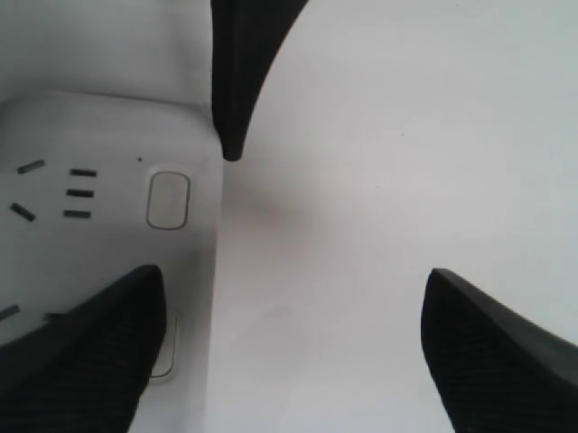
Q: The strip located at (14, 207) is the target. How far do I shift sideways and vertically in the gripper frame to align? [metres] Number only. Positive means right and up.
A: [-0.079, 0.026]
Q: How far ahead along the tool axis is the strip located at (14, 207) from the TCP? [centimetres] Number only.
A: 1.9
